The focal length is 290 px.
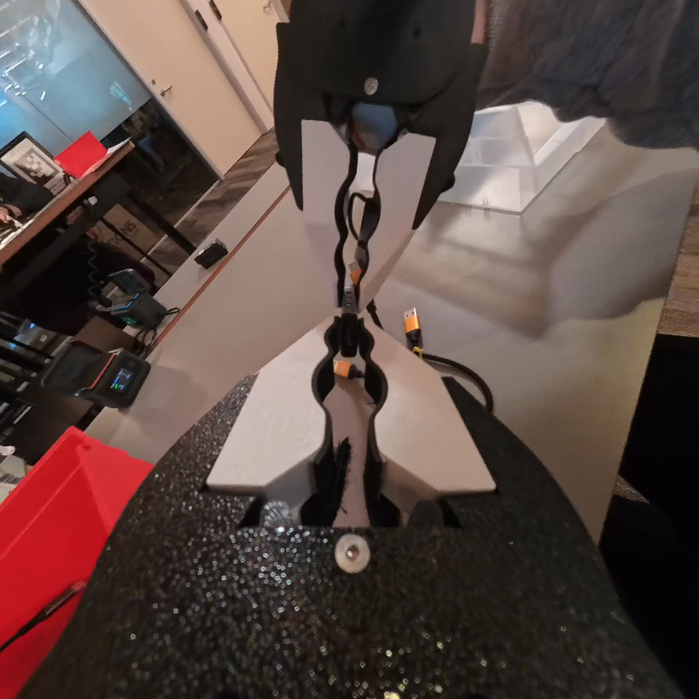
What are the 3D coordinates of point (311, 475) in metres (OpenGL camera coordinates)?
(-0.009, -0.030, -0.071)

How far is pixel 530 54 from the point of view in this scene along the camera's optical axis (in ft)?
0.502

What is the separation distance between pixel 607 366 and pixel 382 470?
0.203 m

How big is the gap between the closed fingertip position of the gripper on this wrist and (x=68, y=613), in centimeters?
39.3

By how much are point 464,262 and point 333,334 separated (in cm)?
22.4

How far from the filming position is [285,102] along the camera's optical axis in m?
0.137

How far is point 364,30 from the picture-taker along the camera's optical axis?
11.7 centimetres

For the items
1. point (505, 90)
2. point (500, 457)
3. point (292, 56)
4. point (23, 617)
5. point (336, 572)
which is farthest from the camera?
point (23, 617)

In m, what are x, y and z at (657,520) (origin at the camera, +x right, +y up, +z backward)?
(0.272, -0.151, -0.259)

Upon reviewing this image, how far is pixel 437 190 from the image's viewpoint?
144 mm

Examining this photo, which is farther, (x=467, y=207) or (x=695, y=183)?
(x=467, y=207)

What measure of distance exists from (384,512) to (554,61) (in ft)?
0.926

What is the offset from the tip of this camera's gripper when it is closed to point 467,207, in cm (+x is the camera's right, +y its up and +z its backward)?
(13.6, 14.9, -18.5)

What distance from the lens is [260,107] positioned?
3.805 m

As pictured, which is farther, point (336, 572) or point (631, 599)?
point (631, 599)

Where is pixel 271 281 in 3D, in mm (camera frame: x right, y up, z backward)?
(-119, 102, -444)

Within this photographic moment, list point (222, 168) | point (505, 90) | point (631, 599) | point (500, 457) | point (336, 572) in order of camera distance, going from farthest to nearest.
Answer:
1. point (222, 168)
2. point (631, 599)
3. point (505, 90)
4. point (500, 457)
5. point (336, 572)

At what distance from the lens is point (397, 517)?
0.656ft

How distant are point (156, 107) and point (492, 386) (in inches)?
175.45

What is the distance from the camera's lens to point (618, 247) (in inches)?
9.17

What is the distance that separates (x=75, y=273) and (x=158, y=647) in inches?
73.55

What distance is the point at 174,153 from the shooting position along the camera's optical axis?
3349 millimetres

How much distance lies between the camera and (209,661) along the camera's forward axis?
0.039m

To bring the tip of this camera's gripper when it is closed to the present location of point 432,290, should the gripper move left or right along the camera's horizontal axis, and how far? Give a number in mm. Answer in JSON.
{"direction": "right", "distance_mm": 83}

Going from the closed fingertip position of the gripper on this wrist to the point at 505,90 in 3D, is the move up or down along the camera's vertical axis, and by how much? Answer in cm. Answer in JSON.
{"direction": "up", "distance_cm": 13.6}

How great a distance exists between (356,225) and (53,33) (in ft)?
13.483
